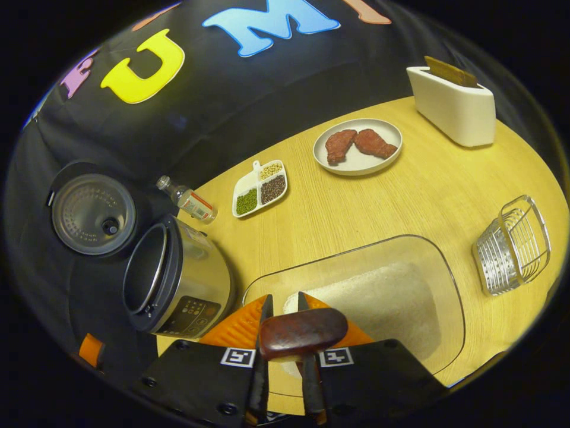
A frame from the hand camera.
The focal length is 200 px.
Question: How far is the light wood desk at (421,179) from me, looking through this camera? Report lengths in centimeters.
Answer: The range from the camera to the light wood desk at (421,179) is 27.7 centimeters.

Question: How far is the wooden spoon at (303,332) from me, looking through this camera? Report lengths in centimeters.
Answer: The range from the camera to the wooden spoon at (303,332) is 6.4 centimeters.

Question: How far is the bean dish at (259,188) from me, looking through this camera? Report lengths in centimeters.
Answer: The range from the camera to the bean dish at (259,188) is 48.4 centimeters.

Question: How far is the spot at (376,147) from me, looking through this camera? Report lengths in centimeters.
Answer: The range from the camera to the spot at (376,147) is 34.7 centimeters.

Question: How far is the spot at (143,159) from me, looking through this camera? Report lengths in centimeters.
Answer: The range from the camera to the spot at (143,159) is 54.9 centimeters.

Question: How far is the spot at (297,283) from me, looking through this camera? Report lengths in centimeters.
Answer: The range from the camera to the spot at (297,283) is 29.2 centimeters.

